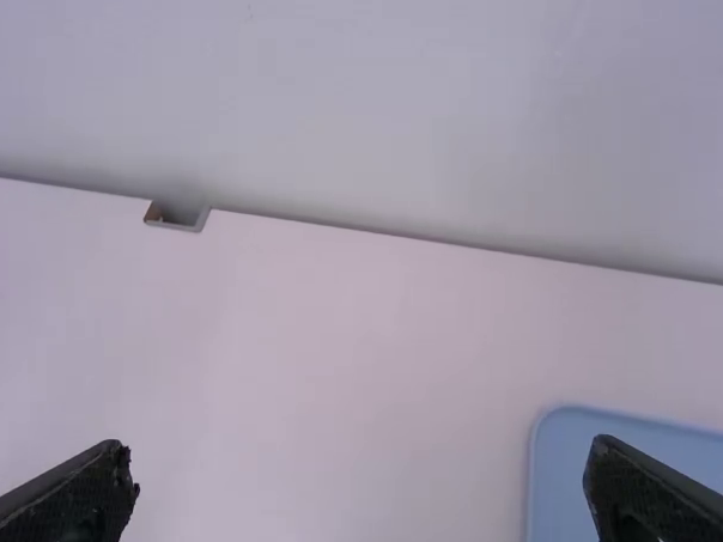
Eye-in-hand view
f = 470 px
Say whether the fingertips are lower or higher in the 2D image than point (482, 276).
lower
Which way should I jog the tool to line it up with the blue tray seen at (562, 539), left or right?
right
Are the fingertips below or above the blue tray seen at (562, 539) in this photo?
above
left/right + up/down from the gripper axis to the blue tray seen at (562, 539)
14.5 cm to the right, then 22.7 cm down
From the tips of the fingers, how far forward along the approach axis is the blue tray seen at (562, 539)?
roughly 15.0 cm
